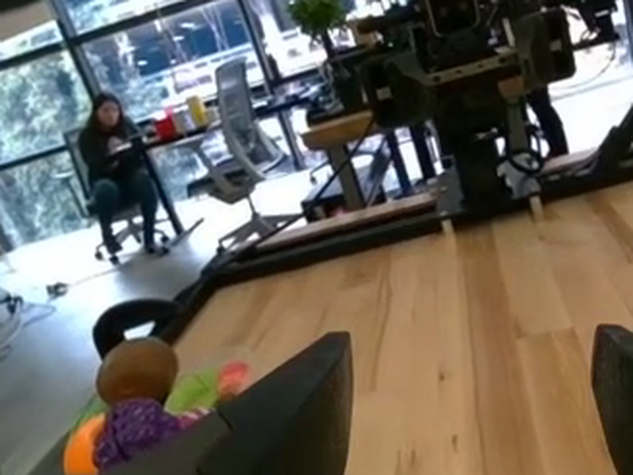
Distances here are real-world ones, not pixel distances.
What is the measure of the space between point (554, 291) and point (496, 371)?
116 mm

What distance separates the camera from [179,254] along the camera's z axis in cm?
430.3

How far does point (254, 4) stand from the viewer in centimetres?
409.1

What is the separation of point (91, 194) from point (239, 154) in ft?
3.877

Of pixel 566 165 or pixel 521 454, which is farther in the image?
pixel 566 165

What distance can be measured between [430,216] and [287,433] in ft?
2.297

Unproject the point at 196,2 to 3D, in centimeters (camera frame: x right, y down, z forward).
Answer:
(-75.4, -151.5, 423.2)

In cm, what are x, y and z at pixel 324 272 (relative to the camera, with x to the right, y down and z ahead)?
(1.2, 4.1, 75.0)

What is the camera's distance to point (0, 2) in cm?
448.1

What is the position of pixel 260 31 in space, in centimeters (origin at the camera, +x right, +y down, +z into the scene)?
(-33.9, -130.9, 412.0)

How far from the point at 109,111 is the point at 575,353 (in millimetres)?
4082

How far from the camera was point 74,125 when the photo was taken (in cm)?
464.4

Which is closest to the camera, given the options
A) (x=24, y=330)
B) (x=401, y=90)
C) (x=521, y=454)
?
(x=521, y=454)

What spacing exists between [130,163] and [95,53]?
865 mm

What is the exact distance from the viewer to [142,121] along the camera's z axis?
4.219m

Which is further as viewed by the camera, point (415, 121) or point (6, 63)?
point (6, 63)

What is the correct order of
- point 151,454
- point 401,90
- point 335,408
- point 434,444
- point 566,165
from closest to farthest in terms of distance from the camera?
point 151,454 < point 335,408 < point 434,444 < point 401,90 < point 566,165

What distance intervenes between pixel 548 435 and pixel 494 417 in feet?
0.135

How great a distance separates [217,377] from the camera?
482 mm

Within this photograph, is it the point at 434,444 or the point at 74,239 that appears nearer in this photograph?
the point at 434,444

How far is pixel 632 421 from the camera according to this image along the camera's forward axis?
83 millimetres

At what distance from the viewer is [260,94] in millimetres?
3998

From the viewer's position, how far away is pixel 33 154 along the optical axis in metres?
4.761
